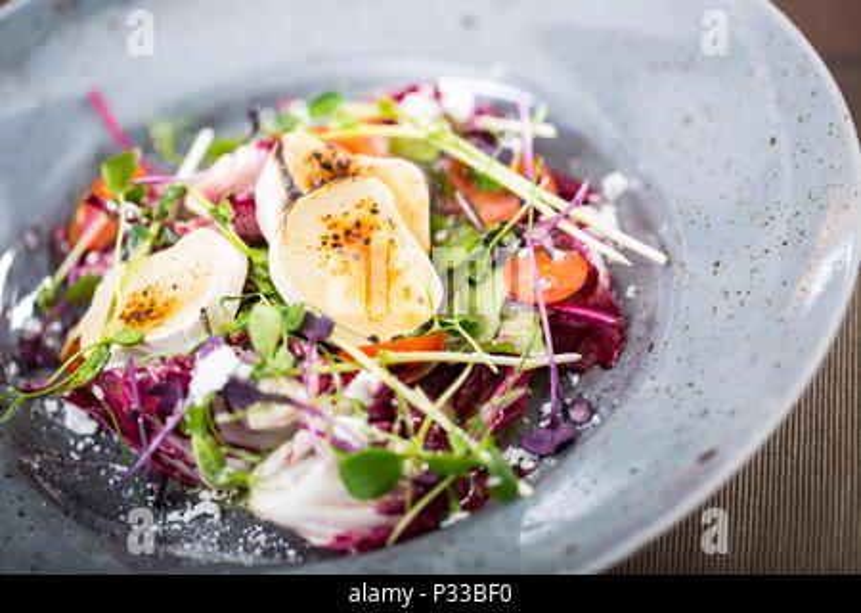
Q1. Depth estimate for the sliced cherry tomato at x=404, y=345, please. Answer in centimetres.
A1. approximately 36 cm

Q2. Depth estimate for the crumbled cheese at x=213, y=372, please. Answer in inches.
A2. approximately 13 in

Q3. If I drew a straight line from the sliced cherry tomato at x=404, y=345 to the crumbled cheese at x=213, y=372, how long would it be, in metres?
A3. approximately 0.06 m

